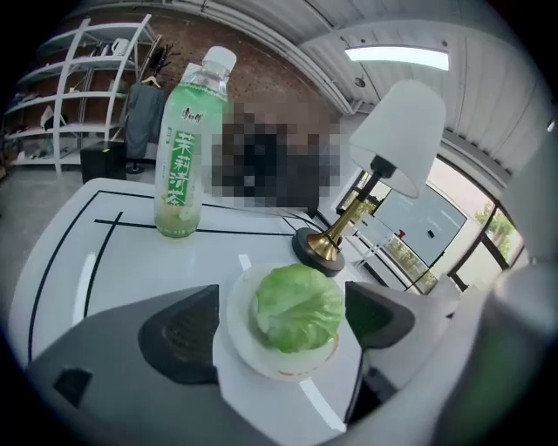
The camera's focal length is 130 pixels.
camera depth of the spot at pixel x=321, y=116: 2.30 m
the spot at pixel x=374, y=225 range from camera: 1.83 m
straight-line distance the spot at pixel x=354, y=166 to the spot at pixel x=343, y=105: 1.35 m
